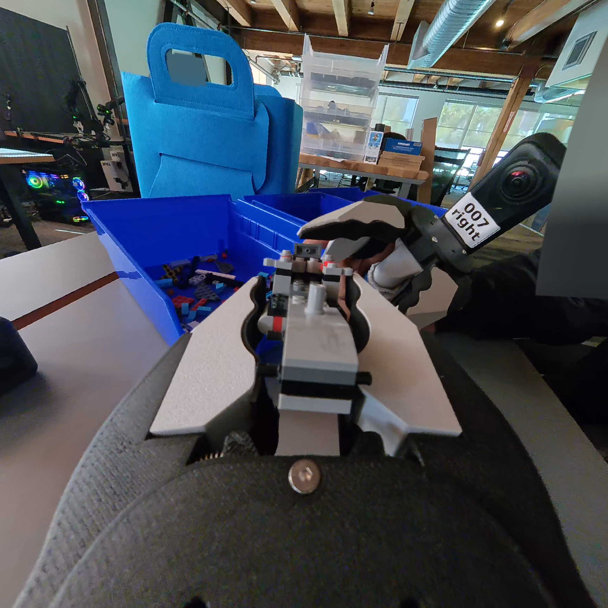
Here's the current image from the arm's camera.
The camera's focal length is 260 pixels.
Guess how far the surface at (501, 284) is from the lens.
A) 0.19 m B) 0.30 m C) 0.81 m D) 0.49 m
B
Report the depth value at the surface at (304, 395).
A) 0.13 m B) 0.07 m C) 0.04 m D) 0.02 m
B
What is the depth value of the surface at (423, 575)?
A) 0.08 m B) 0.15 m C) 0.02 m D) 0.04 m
D
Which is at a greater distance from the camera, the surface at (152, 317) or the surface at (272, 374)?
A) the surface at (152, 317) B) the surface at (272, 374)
A
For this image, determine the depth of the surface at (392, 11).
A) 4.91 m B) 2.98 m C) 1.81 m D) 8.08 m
A
